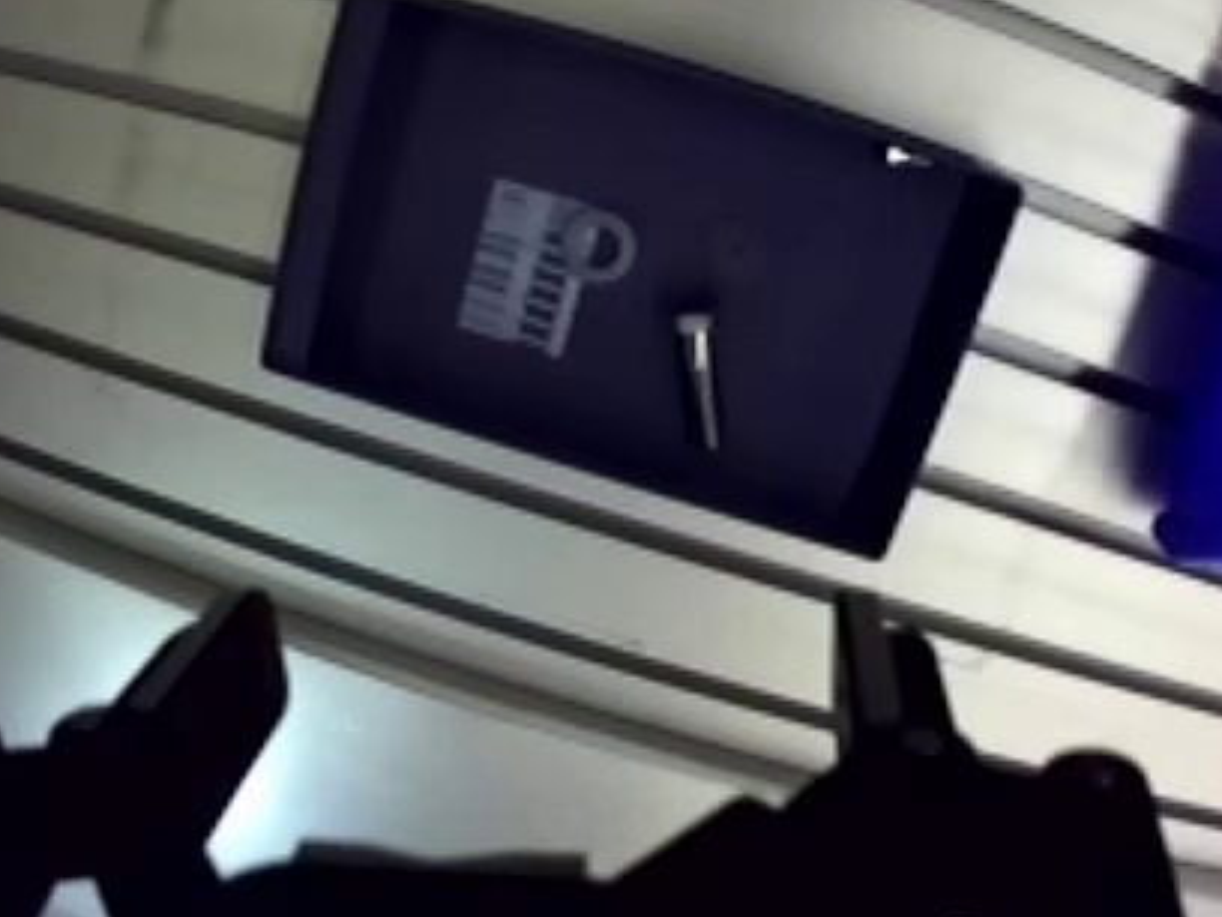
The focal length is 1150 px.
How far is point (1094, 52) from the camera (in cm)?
33.9
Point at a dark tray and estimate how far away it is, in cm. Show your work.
Location: (510, 133)
Edge pixels: (568, 463), (691, 68)
Apparent size = √((691 − 568)² + (463 − 68)²) = 414 px
True size ≈ 12.9 cm
Depth = focal length × true size / apparent size = 1150 × 12.9 / 414 = 35.8 cm
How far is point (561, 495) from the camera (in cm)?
39.1
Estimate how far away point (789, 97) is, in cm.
32.1
